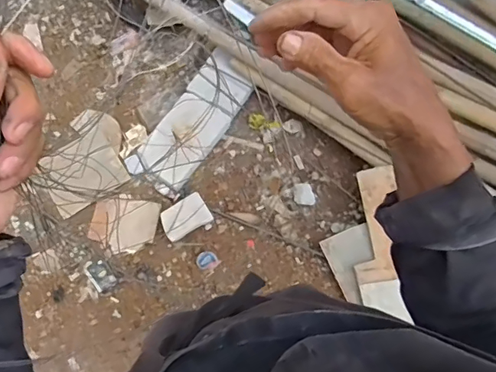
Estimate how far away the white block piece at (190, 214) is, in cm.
159.8
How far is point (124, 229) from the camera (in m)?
1.60
